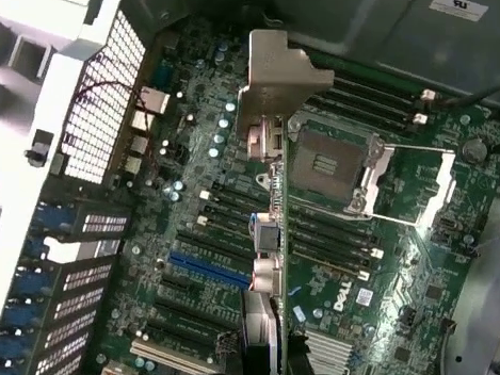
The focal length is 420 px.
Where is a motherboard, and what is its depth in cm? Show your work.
Location: (388, 179)
Edge pixels: (115, 187), (463, 285)
Size in the image = √((463 - 115)² + (285 - 187)²) = 362 px
Actual size ≈ 30.1 cm
Depth = focal length · actual size / size in the image = 420 · 30.1 / 362 = 34.9 cm
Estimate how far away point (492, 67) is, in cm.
29.4
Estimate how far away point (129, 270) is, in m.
0.362
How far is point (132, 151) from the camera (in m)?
0.349
